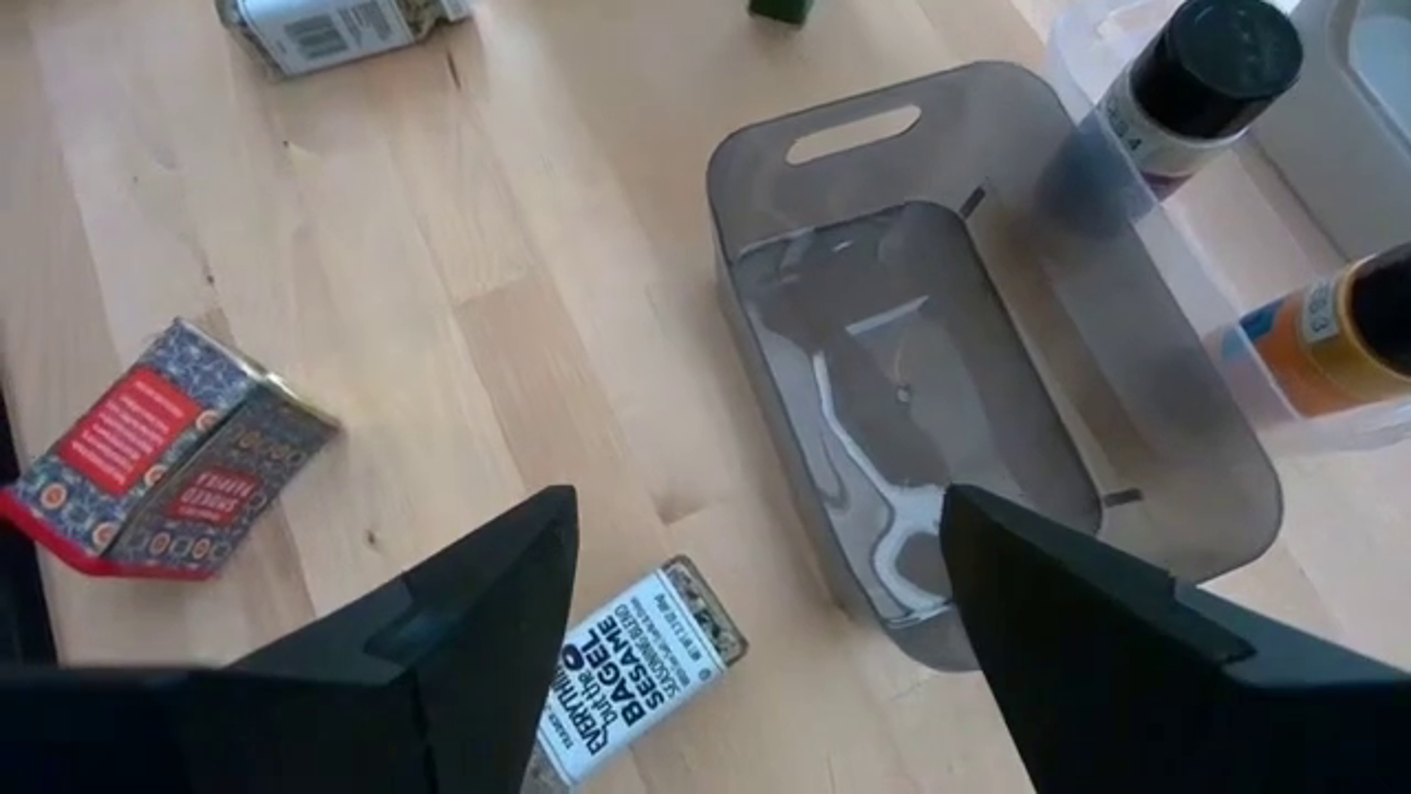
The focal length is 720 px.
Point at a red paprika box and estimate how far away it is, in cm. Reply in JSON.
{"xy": [139, 499], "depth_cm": 23.0}
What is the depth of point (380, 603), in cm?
6.8
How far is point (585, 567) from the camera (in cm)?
29.2
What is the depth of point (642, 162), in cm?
34.5
